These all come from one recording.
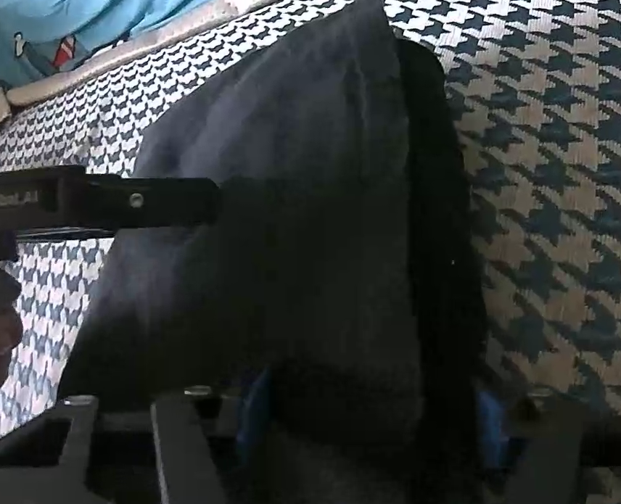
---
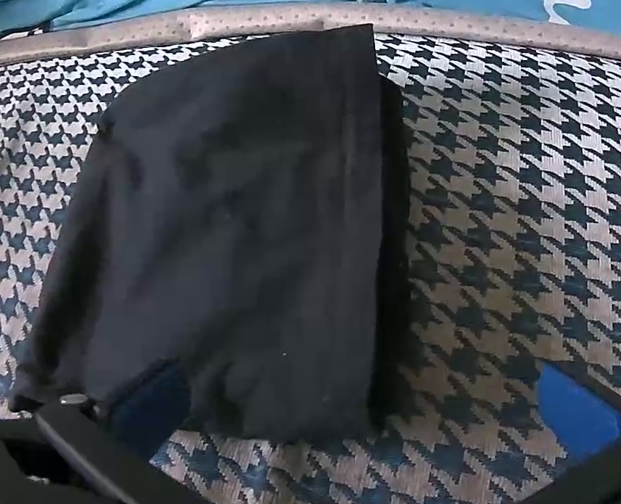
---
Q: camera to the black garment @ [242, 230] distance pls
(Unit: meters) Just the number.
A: 0.239
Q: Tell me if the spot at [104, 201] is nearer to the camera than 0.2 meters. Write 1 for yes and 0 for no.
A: 0
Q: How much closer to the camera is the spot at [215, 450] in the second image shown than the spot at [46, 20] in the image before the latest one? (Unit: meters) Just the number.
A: 0.394
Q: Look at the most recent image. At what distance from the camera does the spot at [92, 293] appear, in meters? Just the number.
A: 0.253
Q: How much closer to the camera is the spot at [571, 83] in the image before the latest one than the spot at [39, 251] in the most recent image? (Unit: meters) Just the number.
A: 0.093
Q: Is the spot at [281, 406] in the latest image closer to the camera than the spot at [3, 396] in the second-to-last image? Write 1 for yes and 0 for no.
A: 1
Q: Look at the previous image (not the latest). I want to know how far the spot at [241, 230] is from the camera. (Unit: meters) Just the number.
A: 0.176
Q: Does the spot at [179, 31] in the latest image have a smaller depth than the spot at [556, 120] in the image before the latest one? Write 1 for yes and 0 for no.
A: 0
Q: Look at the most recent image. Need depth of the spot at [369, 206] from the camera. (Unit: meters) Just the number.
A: 0.225
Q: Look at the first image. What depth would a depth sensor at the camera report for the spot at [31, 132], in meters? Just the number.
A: 0.570
